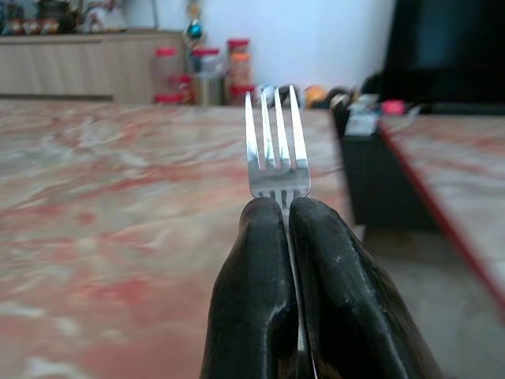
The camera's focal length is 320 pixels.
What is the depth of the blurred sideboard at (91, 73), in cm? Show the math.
Actual size ≈ 18.5 cm
Endpoints: (91, 34), (91, 97)
Size in pixels = 97 - 34 = 63 px
Distance = focal length × actual size / size in pixels = 320 × 18.5 / 63 = 94.0 cm
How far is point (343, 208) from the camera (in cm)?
34.7
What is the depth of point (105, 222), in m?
0.32
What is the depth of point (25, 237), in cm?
30.1
